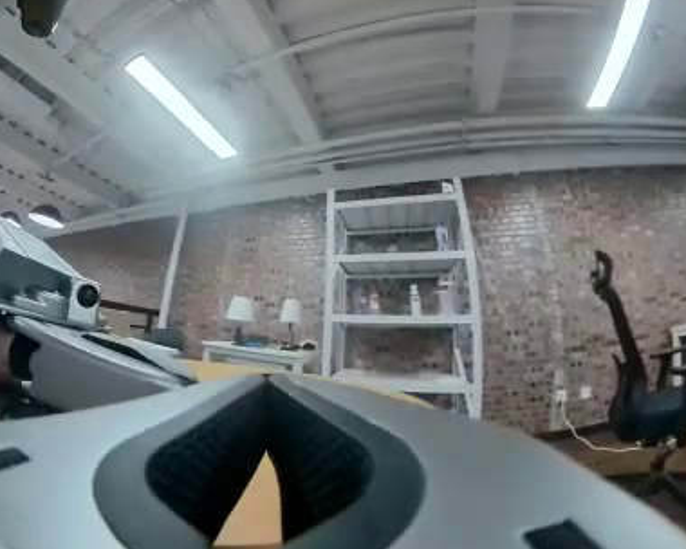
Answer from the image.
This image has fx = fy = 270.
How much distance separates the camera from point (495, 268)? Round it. 229 cm
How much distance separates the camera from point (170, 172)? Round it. 265 cm
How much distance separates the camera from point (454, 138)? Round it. 225 cm
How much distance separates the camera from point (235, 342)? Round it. 187 cm
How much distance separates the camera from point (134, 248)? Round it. 322 cm
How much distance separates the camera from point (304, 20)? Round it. 144 cm
